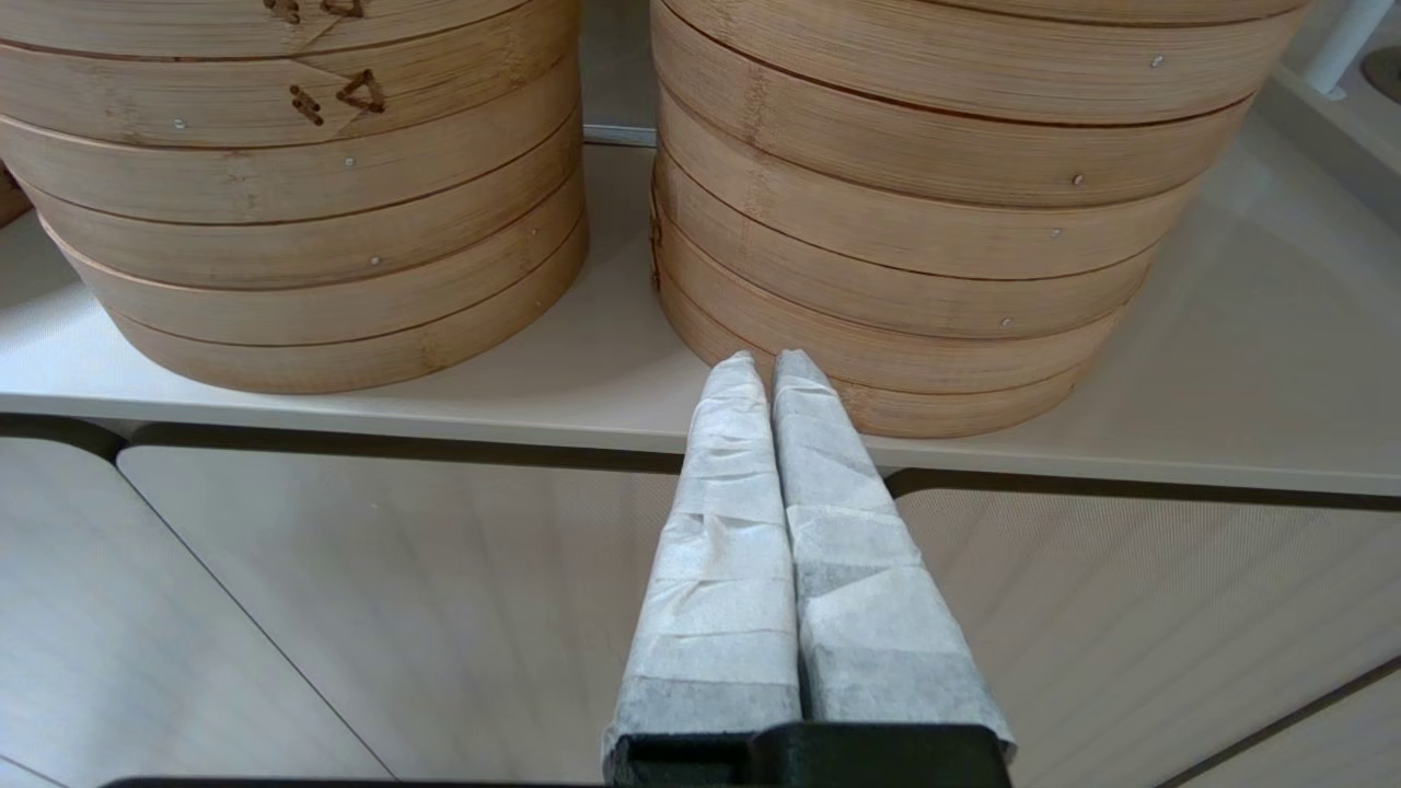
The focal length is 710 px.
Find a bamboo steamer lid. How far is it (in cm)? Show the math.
Position in the image: (960, 61)
Edges: (751, 56), (1270, 68)
Apparent size = sqrt((1270 - 751)**2 + (68 - 56)**2) = 519 px
Physical size ~ 16.1 cm
Distance from the camera = focal length * physical size / apparent size = 710 * 16.1 / 519 = 22.0 cm
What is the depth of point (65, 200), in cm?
27.6
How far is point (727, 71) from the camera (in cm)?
24.5
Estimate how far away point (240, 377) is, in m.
0.330
